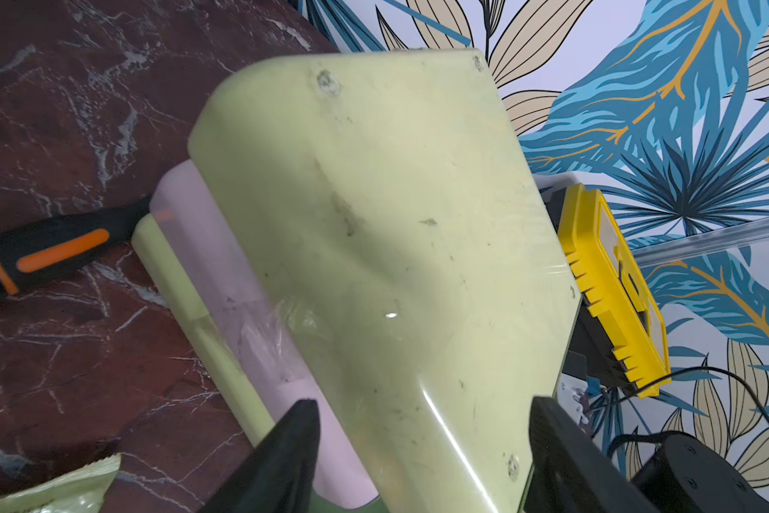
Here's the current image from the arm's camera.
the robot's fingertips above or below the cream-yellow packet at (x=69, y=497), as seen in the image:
above
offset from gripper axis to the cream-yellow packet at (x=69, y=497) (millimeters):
left 203, then down 127
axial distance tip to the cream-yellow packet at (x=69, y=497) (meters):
0.04
